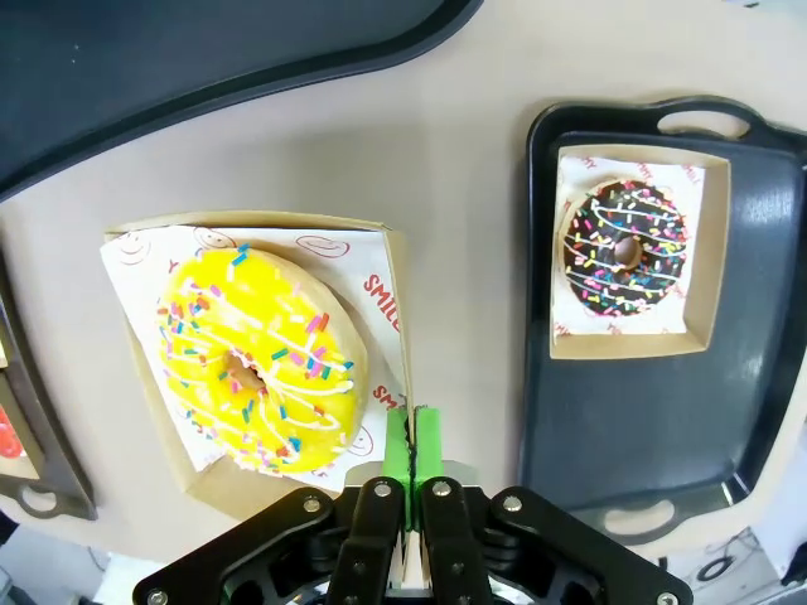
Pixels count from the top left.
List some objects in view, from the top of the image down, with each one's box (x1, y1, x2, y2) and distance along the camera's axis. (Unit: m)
- black plastic tray: [0, 0, 482, 200], 0.272 m
- black plastic tray: [520, 97, 807, 544], 0.372 m
- cardboard box: [549, 145, 730, 359], 0.298 m
- white printed paper: [551, 155, 705, 339], 0.265 m
- chocolate donut with sprinkles: [561, 180, 688, 316], 0.268 m
- cardboard box: [106, 210, 414, 521], 0.194 m
- white printed paper: [101, 226, 406, 490], 0.138 m
- yellow frosted donut: [156, 245, 368, 473], 0.146 m
- black plastic tray: [0, 256, 97, 521], 0.440 m

